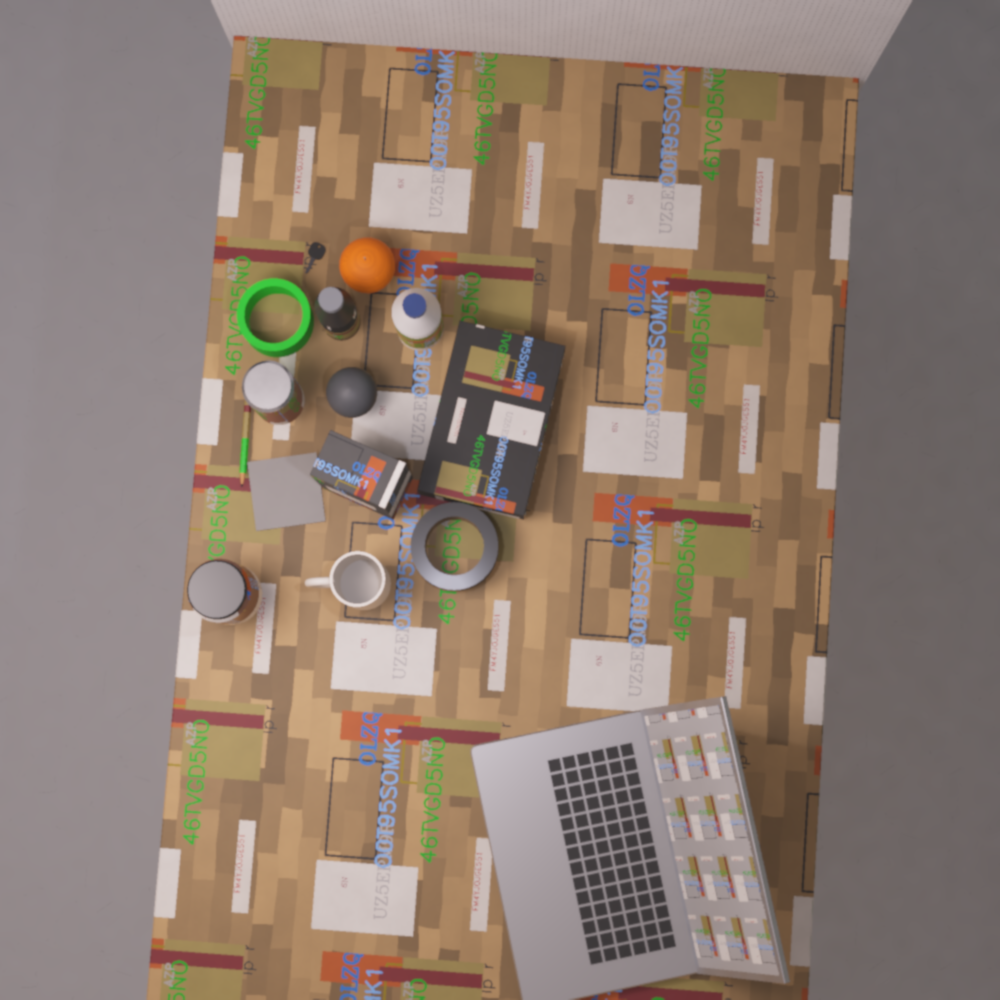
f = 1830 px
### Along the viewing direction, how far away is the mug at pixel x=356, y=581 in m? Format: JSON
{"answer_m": 2.39}

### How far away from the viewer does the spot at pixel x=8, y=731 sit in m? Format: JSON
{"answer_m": 3.26}

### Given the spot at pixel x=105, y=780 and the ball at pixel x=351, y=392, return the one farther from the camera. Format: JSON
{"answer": "spot at pixel x=105, y=780"}

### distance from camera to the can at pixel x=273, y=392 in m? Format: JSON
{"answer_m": 2.30}

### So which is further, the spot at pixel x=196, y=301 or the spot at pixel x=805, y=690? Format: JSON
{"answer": "spot at pixel x=196, y=301"}

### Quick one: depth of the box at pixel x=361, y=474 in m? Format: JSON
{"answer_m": 2.24}

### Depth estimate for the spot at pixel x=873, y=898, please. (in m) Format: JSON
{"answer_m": 3.22}

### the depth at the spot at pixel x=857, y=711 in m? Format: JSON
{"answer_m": 3.25}

